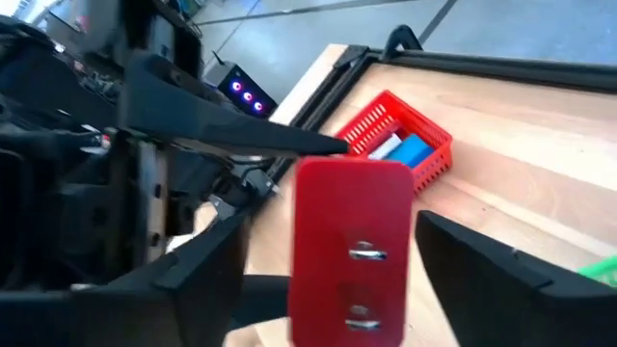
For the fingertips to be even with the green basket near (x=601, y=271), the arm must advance 82 mm.
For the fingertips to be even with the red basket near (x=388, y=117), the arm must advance 375 mm.
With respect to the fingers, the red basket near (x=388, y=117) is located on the right.
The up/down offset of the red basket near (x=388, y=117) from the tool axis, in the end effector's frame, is 34 mm down.
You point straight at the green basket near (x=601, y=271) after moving 193 mm right and 85 mm down.
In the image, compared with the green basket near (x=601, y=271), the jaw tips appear higher.
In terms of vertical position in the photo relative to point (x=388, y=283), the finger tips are further up.
